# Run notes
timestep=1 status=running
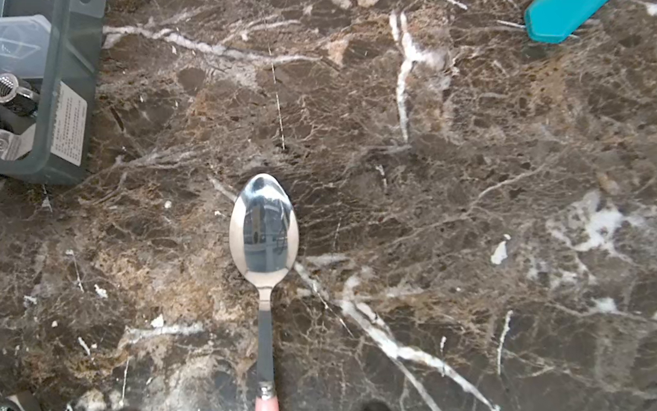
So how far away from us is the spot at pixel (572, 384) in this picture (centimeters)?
20.8 cm
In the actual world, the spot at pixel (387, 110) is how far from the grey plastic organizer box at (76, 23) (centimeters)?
16.9 cm
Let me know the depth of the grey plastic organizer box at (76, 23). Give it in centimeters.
18.7 cm
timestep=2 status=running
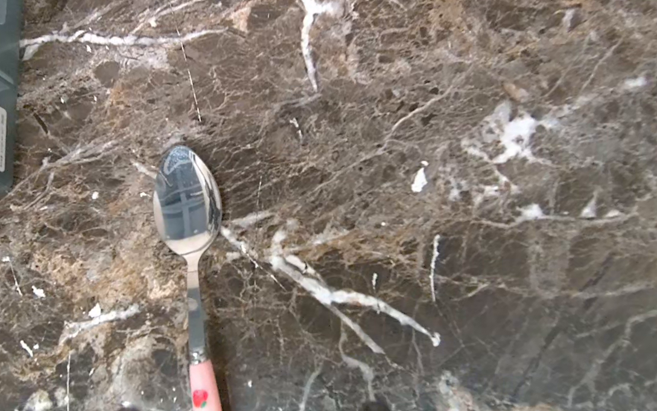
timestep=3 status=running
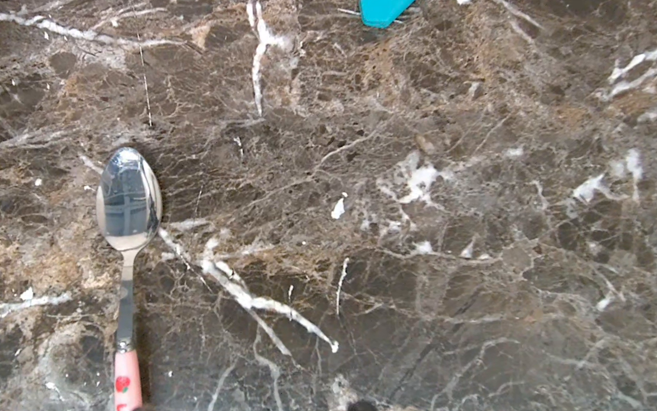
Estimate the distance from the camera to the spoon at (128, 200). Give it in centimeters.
19.3 cm
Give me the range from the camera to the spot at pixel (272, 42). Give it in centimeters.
24.2 cm
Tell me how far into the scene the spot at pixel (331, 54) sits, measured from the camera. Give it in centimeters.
24.6 cm
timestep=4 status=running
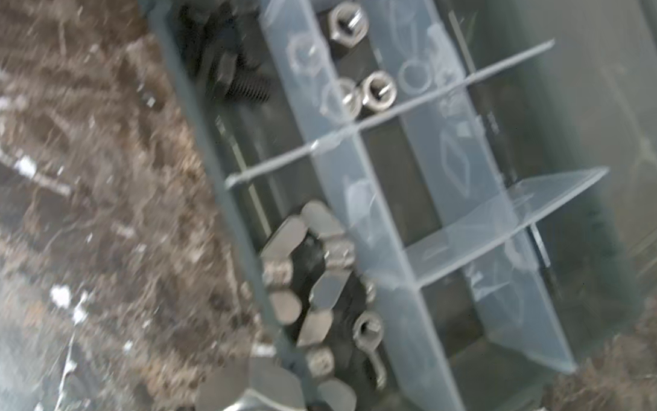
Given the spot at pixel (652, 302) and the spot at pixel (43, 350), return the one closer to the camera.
The spot at pixel (43, 350)
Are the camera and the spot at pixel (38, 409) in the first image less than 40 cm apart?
Yes
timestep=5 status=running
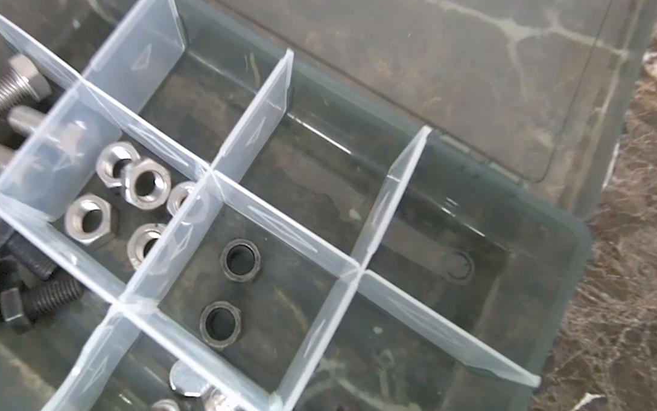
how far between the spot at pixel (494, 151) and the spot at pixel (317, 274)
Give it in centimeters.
12.1 cm
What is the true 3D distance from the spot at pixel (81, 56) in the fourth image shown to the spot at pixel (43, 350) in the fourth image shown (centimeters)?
14.3 cm
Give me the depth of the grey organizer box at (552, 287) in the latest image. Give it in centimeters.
19.1 cm
